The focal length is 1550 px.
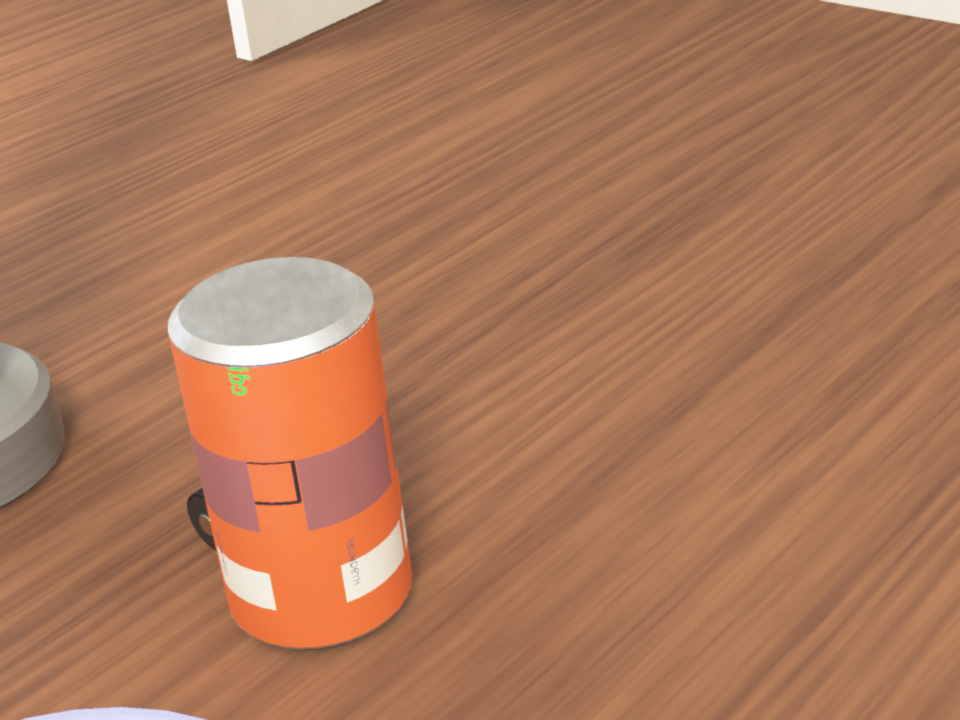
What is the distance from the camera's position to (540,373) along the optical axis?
672 millimetres

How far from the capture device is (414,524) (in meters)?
0.587

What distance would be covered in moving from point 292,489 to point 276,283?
67 millimetres

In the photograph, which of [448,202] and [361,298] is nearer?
[361,298]

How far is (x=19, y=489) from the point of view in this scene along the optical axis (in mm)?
619

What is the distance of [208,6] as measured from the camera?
115.4 cm

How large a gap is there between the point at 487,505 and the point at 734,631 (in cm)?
11.6

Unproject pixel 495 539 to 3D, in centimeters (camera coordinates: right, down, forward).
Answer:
(0.6, 6.7, 57.5)

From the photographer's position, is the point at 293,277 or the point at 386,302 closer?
the point at 293,277

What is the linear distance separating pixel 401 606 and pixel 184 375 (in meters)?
0.118

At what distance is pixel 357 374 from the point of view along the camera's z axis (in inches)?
19.11

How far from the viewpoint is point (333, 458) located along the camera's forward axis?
1.609ft

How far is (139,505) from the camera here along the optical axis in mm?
613

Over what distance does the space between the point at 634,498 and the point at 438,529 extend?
0.248ft

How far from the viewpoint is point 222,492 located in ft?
1.643

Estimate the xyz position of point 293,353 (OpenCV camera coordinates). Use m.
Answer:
(-0.056, -0.002, 0.468)
